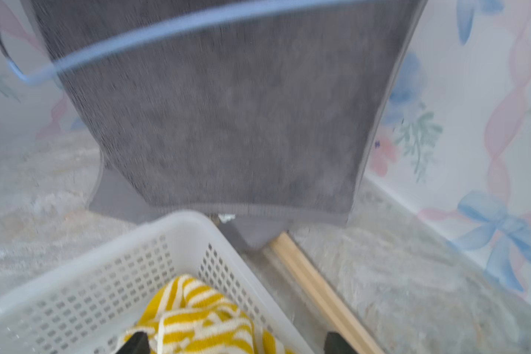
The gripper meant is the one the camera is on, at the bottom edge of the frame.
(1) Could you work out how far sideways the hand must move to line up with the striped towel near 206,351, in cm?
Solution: 2.9 centimetres left, roughly.
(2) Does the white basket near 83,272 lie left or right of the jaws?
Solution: Pretty sure it's left.
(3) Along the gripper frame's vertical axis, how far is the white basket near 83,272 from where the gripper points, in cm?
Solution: It's 8.1 centimetres down.
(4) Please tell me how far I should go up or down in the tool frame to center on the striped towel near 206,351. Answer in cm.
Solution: Shift 10.7 centimetres down.
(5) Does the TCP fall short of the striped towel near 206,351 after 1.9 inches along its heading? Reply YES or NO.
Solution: YES
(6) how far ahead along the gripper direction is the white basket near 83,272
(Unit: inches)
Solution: 5.1 inches forward.
